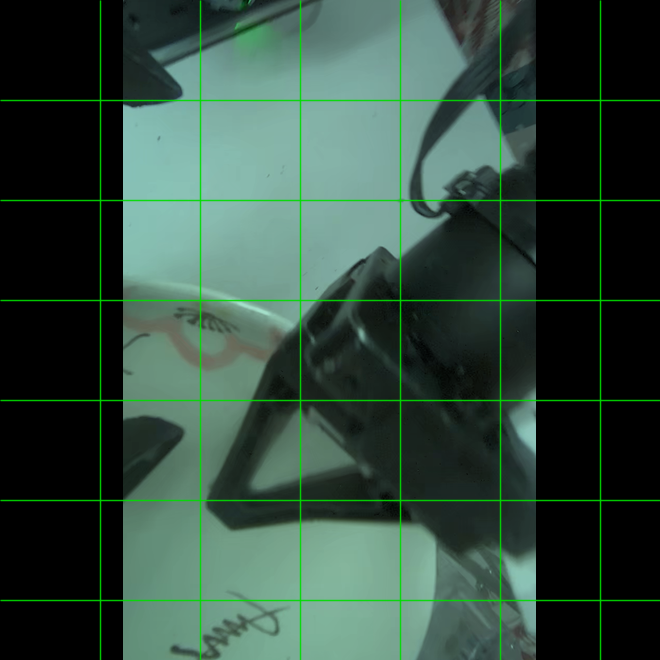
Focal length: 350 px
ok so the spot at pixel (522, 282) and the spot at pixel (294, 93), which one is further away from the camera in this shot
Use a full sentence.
Seen from the camera, of the spot at pixel (522, 282) and the spot at pixel (294, 93) the further one is the spot at pixel (294, 93).
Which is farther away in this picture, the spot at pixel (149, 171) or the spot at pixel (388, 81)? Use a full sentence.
Of the spot at pixel (149, 171) and the spot at pixel (388, 81), the one with the larger depth is the spot at pixel (388, 81).
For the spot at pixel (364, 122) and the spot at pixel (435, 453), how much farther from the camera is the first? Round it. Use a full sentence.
The spot at pixel (364, 122) is farther from the camera than the spot at pixel (435, 453) by 28 cm.
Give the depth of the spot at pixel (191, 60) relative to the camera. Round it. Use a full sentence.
The photo places the spot at pixel (191, 60) at a depth of 28 cm.
